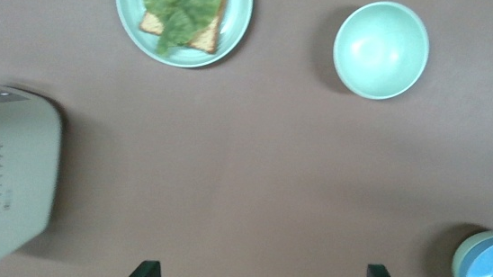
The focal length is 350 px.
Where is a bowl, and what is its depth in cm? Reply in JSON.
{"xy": [382, 41], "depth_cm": 53.5}
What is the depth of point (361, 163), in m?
0.588
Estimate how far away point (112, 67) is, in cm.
55.2
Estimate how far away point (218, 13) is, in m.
0.513
